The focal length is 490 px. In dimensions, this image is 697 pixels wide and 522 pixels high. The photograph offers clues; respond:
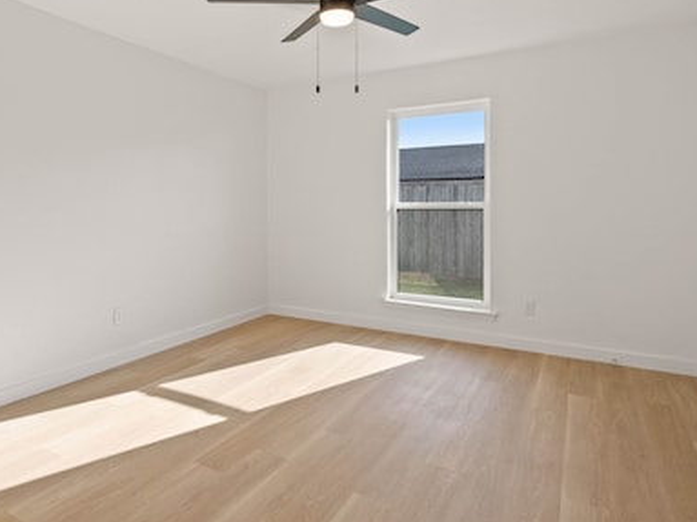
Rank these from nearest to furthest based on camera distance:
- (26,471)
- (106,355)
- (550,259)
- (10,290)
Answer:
(26,471) → (10,290) → (106,355) → (550,259)

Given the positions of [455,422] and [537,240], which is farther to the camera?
[537,240]

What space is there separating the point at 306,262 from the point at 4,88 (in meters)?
3.28

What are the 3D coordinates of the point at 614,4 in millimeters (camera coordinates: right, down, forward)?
(1700, -1681, 3319)

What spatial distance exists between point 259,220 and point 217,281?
0.92 meters

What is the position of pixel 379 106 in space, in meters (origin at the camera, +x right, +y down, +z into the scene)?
(0.28, -1.54, 4.80)

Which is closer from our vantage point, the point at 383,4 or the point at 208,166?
the point at 383,4

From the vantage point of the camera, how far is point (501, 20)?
3.50 meters

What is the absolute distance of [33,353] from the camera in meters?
3.06

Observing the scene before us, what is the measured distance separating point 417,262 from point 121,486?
3514 mm

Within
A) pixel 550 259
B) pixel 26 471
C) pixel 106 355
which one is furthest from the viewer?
pixel 550 259

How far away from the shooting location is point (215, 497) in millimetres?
2135

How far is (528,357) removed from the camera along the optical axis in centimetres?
430

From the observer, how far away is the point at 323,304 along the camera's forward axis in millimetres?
5293

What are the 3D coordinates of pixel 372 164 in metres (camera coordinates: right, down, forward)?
(0.21, -0.98, 4.92)

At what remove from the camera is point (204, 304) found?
460 centimetres

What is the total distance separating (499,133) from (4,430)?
4199mm

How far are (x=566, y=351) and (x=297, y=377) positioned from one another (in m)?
2.23

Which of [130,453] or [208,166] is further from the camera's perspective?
[208,166]

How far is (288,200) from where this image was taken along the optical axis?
5332 mm

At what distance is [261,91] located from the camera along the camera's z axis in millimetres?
5224

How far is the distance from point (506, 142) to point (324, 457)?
3079 mm

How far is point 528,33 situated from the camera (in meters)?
3.79
